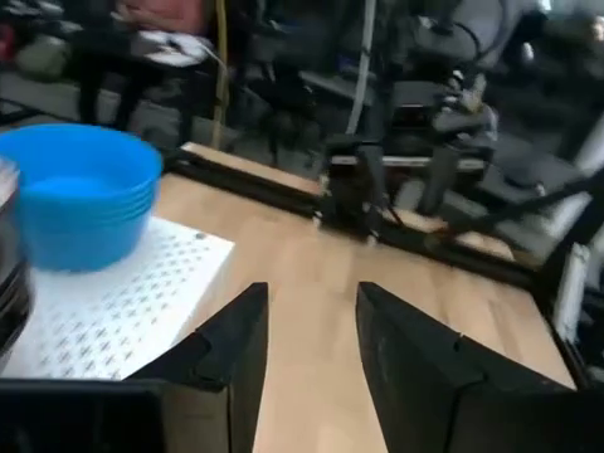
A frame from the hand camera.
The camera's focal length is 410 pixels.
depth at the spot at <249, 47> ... 3.01 m
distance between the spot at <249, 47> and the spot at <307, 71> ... 1.87 m
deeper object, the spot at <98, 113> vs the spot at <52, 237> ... the spot at <98, 113>
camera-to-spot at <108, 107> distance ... 2.51 m
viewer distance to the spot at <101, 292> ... 0.27 m
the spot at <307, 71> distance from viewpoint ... 1.38 m
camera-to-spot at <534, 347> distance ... 0.64 m
